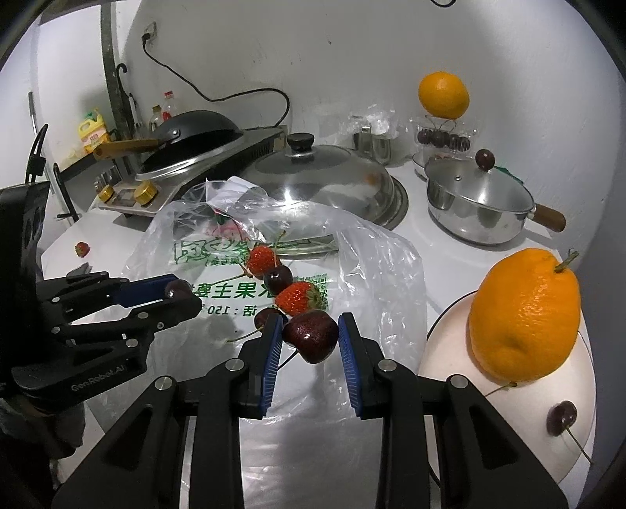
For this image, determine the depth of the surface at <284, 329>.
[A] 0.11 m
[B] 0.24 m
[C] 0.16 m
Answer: A
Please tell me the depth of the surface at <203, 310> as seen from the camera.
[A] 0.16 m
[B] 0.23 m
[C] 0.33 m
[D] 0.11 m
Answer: B
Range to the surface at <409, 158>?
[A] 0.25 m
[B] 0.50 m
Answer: B
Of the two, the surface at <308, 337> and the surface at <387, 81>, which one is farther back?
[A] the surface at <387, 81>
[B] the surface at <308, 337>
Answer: A
